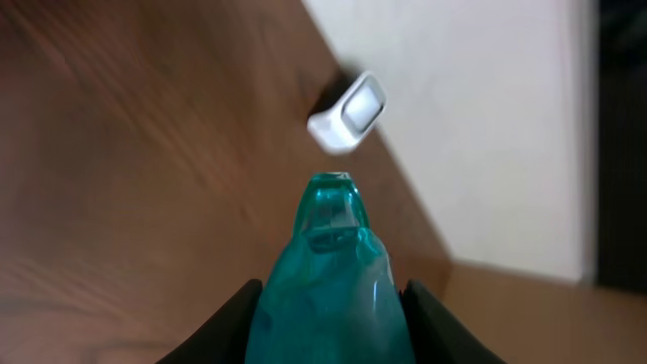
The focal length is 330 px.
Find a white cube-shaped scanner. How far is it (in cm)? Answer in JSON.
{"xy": [340, 125], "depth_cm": 54.3}
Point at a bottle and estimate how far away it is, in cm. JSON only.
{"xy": [329, 314], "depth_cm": 7.2}
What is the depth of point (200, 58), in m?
0.423
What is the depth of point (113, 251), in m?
0.364
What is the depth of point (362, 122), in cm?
56.9
